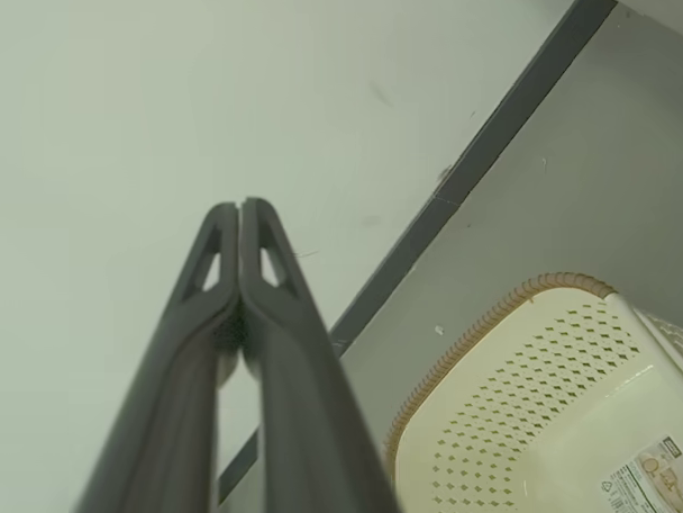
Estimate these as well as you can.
sensor-to-point at (294, 200) distance = 27.4 inches
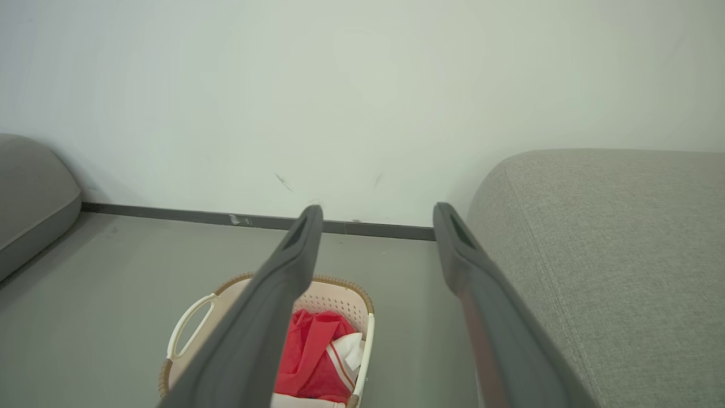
sensor-to-point at (64, 228) distance = 32.6 inches
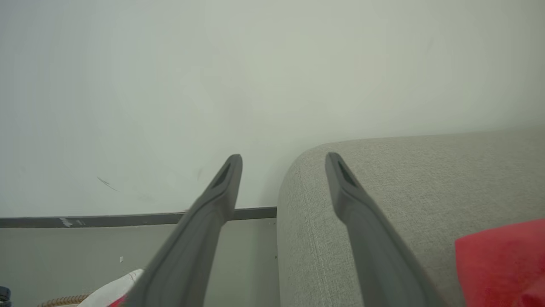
sensor-to-point at (145, 65) distance = 15.4 inches
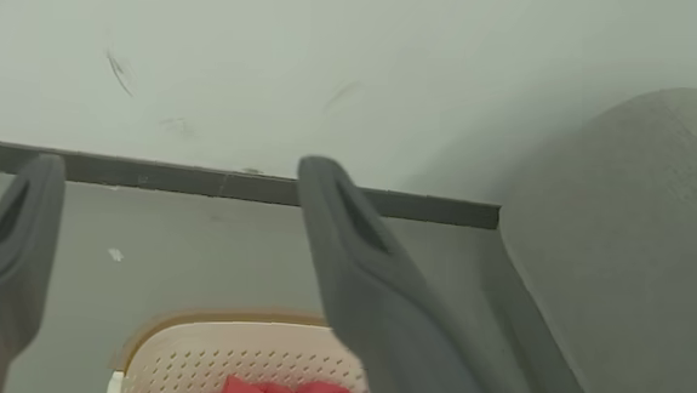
sensor-to-point at (536, 218) distance = 28.0 inches
